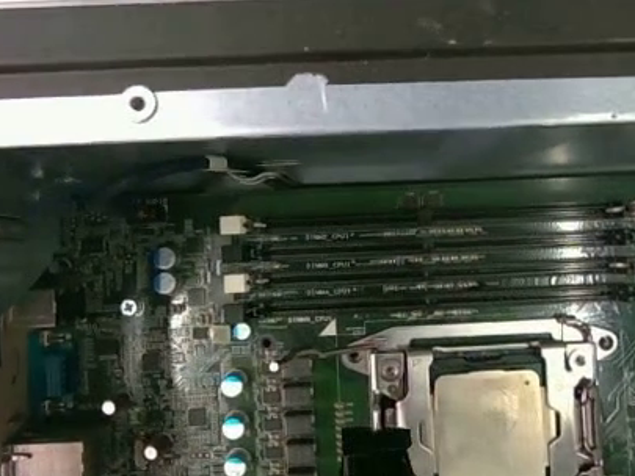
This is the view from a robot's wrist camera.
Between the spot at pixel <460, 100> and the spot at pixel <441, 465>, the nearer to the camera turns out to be the spot at pixel <460, 100>.
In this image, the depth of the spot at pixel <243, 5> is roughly 8 cm.
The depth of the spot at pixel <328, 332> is 23 cm.
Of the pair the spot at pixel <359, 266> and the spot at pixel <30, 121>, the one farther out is the spot at pixel <359, 266>.
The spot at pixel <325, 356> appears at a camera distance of 23 cm.
